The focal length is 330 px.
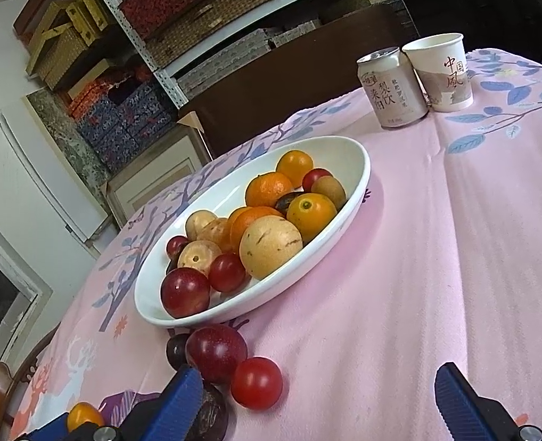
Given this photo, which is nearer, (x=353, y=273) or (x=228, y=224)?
(x=353, y=273)

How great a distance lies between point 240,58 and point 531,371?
50.43 inches

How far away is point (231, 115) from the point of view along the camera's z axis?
1.216 m

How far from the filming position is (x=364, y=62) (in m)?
0.334

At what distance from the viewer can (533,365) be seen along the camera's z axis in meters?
0.095

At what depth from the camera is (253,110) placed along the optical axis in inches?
46.70

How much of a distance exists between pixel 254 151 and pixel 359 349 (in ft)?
1.443

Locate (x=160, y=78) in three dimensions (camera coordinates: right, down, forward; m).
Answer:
(-0.465, -0.593, 1.215)

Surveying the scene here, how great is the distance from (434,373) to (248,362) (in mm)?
98

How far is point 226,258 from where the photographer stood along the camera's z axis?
25.2 cm

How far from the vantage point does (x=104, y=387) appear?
0.277 meters

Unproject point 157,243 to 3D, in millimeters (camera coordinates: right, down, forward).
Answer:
(-136, 23, 375)

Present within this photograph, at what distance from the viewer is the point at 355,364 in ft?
0.508

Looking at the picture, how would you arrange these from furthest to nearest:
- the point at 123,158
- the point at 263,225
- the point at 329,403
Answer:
the point at 123,158, the point at 263,225, the point at 329,403

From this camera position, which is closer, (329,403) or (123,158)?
(329,403)

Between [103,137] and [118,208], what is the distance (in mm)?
382

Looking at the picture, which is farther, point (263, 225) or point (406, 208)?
point (406, 208)

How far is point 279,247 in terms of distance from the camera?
0.200 m

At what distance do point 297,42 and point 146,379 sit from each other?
3.611ft

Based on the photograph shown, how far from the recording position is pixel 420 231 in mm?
205

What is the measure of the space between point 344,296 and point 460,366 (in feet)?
0.298

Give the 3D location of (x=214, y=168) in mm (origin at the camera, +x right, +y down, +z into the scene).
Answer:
(-107, -99, 613)

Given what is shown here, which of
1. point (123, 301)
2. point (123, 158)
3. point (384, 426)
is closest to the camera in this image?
point (384, 426)
